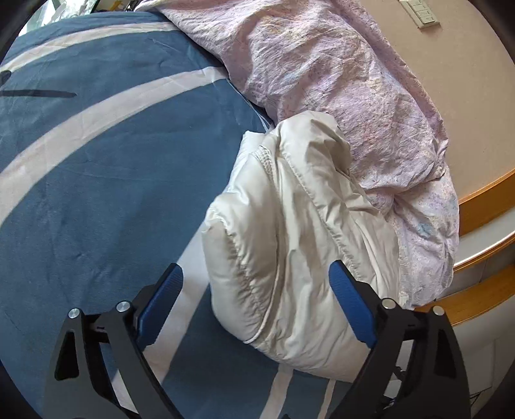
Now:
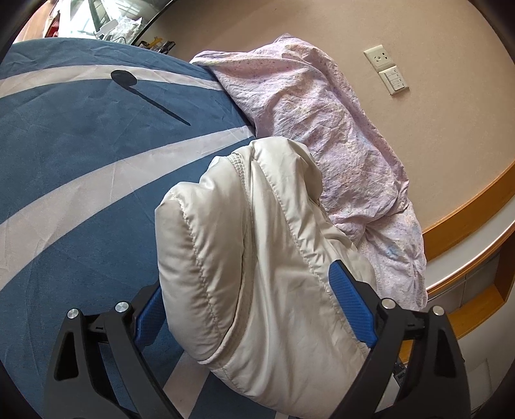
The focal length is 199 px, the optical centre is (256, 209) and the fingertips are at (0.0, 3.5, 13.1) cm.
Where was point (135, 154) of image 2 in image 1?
out of view
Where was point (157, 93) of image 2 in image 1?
[34, 74]
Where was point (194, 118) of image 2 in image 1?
[91, 80]
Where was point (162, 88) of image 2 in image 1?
[47, 61]
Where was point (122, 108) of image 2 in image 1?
out of view
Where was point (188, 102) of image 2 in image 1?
[91, 59]
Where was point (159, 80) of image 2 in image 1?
[48, 52]
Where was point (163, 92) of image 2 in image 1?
[46, 67]
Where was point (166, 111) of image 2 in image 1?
[36, 93]
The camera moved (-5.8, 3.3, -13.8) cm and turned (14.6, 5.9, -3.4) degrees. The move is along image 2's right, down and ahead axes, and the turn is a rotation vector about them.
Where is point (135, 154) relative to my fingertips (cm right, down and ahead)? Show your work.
Match in image 1: out of view, so can't triangulate
Estimated depth ≈ 13.8 cm
Right of the camera ≈ -10.1 cm
Down from the camera ≈ -4.5 cm
Offset = (right, down, depth) - fingertips = (-10.1, -4.5, 13.8) - (0.0, 3.5, 13.1) = (-10.1, -8.0, 0.7) cm
Would the fingertips close on that exact spot? no
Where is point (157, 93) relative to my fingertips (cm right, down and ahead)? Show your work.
Match in image 1: (34, 74)
Lens distortion: too large to triangulate
Estimated depth ≈ 19.2 cm
Right of the camera ≈ -12.3 cm
Down from the camera ≈ -14.3 cm
Offset = (right, down, depth) - fingertips = (-12.3, -14.3, 19.2) - (0.0, 3.5, 13.1) = (-12.3, -17.8, 6.1) cm
Would the fingertips close on that exact spot? no
